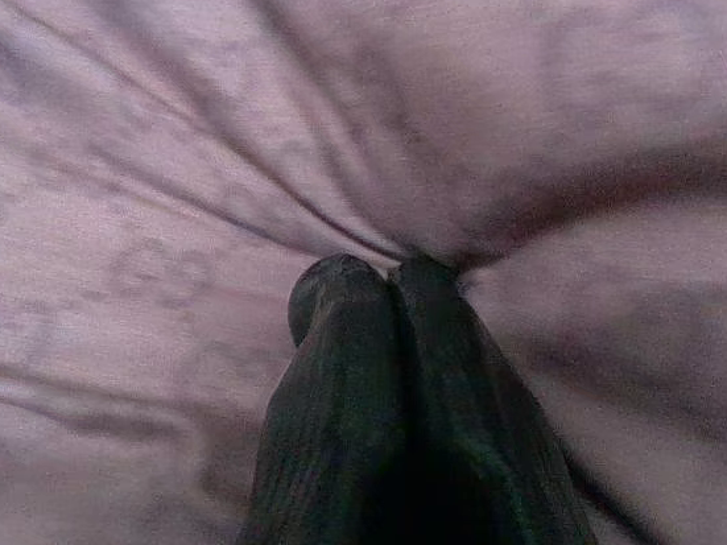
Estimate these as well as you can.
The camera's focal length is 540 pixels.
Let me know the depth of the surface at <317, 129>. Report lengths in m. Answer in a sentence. I'd say 0.090 m.
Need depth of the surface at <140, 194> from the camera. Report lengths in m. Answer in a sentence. It's about 0.100 m away.
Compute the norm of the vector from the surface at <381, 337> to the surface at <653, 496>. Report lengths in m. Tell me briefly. About 0.037 m apart.
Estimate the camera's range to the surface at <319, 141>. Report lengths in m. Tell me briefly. Estimated at 0.091 m.
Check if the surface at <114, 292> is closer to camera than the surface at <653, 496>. no
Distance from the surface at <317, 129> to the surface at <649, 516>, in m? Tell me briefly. Roughly 0.072 m.
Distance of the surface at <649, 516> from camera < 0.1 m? yes
